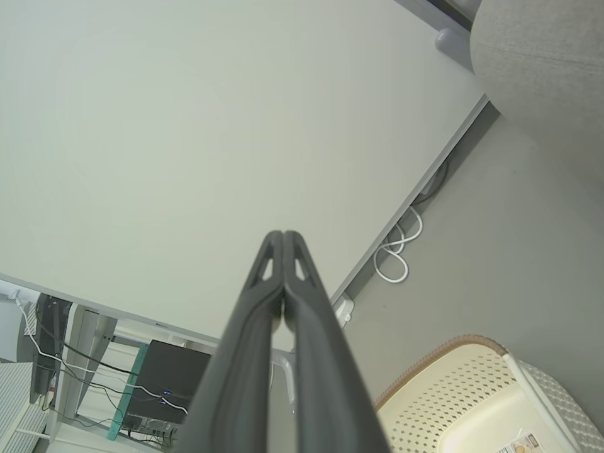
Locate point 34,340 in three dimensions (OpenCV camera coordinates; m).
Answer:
(-0.895, 0.382, 0.955)

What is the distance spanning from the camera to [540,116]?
284 mm

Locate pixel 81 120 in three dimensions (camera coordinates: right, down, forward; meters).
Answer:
(-0.443, -0.213, 0.582)

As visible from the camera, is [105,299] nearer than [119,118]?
No

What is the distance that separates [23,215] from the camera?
669 millimetres

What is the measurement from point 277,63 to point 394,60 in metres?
0.227

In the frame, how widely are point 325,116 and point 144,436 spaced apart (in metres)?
1.986

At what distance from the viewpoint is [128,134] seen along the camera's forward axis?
0.609m

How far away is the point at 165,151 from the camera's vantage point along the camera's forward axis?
63.6cm

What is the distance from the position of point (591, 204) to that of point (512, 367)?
31.9 cm

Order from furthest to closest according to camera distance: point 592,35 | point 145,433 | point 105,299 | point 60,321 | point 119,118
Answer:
1. point 145,433
2. point 60,321
3. point 105,299
4. point 119,118
5. point 592,35

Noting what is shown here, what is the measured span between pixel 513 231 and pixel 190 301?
78.8 centimetres

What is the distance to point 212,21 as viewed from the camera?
52.7cm

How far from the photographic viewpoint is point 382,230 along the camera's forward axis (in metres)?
0.807

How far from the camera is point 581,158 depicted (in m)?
0.289

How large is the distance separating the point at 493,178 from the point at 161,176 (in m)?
0.714

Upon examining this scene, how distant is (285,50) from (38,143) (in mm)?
541

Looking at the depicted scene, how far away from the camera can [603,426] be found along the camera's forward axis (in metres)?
0.370

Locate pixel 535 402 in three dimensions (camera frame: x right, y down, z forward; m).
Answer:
(0.226, 0.171, 0.297)

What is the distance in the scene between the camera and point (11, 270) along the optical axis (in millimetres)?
742

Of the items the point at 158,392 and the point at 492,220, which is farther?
the point at 158,392

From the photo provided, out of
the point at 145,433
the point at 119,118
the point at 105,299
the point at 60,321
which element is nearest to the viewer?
the point at 119,118

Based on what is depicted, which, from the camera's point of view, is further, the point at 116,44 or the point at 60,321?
the point at 60,321
